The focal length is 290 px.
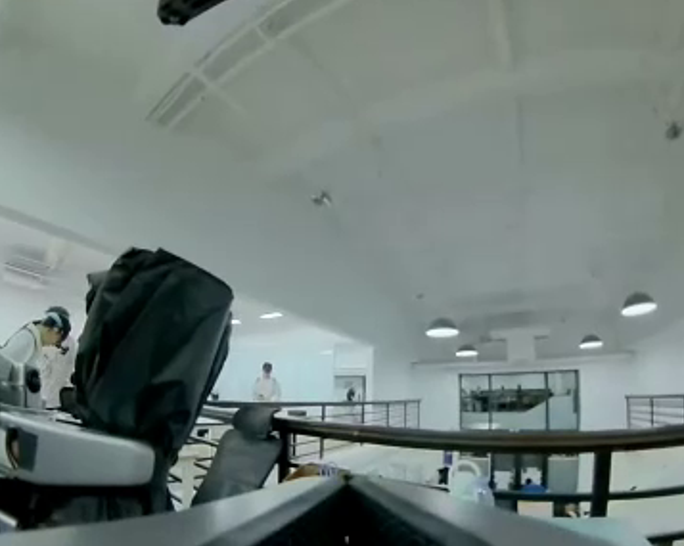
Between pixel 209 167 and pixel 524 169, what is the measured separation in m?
3.337

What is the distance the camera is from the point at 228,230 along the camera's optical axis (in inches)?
116.33

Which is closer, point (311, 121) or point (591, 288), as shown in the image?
point (311, 121)

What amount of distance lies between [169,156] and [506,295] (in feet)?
18.866

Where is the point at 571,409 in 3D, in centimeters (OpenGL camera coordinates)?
(506.2, -275.5, -476.4)

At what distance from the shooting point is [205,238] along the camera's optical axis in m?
2.731

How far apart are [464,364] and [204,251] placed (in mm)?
5566

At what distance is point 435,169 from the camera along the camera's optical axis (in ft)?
10.370

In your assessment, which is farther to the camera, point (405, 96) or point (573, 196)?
point (573, 196)

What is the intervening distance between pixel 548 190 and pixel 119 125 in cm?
444.6

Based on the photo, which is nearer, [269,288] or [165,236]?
[165,236]

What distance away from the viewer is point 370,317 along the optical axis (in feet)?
16.880

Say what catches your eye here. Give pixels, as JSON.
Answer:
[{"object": "umbrella", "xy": [150, 359]}]

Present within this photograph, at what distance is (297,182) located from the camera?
3495 mm

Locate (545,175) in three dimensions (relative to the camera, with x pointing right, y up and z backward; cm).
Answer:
(228.5, 121.0, -290.6)

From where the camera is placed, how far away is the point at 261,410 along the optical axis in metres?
1.256

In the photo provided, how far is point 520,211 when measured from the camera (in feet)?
11.312

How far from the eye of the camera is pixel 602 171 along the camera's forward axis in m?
2.606
